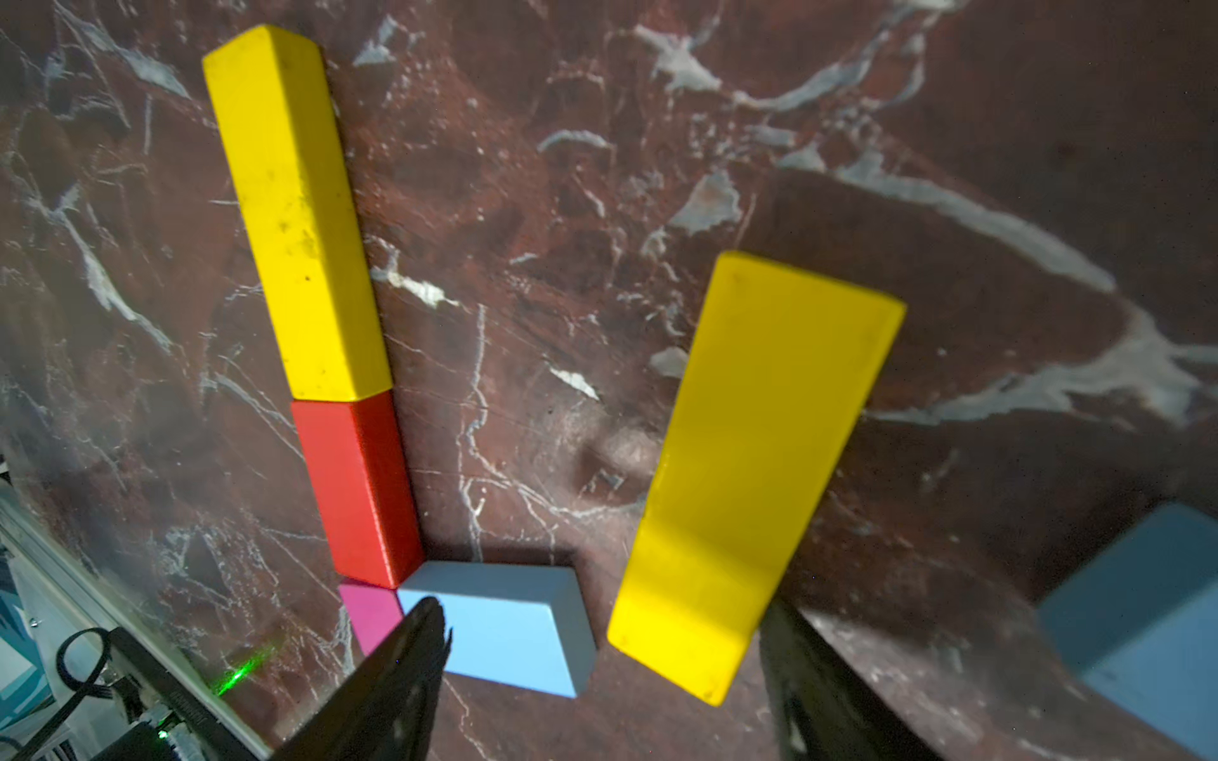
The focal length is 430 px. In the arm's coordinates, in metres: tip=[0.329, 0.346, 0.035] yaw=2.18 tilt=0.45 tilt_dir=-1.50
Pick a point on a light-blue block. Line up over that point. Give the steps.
Light-blue block: pixel (514, 609)
Spot straight below the gripper: (613, 596)
Offset right in the image ≈ -0.031 m
Offset up in the image ≈ -0.016 m
Image right, in the arm's axes = (cos(yaw), sin(yaw)) = (cos(2.18), sin(2.18)) = (-0.572, 0.820)
Image up, in the arm's axes = (-sin(yaw), cos(yaw)) = (-0.820, -0.572)
Move = offset right * image right + offset up * image up = -0.031 * (-0.572, 0.820) + (-0.016) * (-0.820, -0.572) = (0.031, -0.016) m
Goal = tip + move = (0.329, 0.346) + (0.031, -0.016) = (0.360, 0.330) m
Length of the move = sqrt(0.031^2 + (-0.016)^2) = 0.035 m
Already lined up (within 0.02 m)? 0.035 >= 0.02, so no
